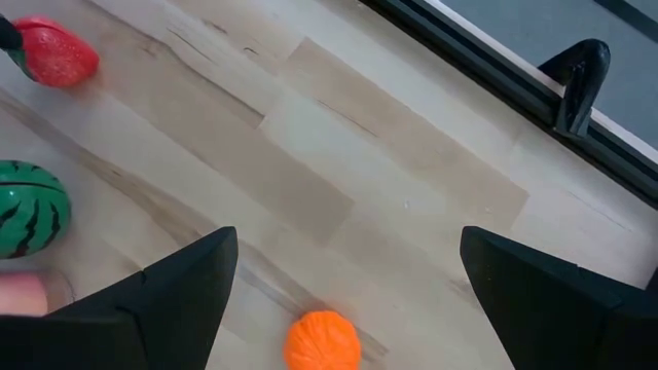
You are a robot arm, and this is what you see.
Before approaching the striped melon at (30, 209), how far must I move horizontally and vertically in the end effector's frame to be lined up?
194mm to the left, then 30mm down
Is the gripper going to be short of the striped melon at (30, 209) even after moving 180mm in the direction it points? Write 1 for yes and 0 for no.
0
